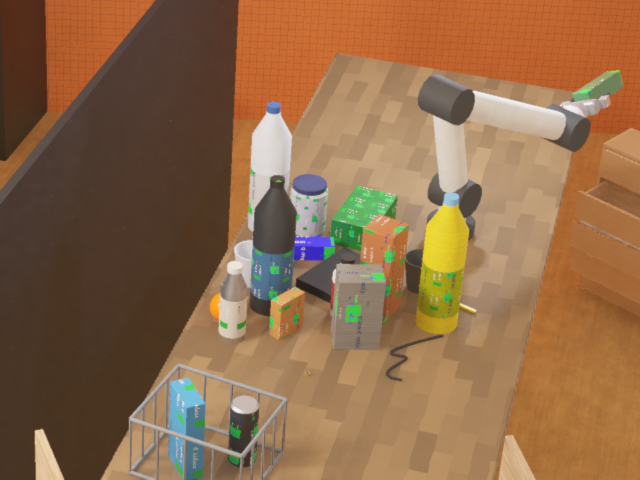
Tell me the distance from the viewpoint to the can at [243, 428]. 3.15 metres
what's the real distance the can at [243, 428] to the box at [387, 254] 0.59 metres
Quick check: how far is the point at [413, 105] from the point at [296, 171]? 0.49 metres
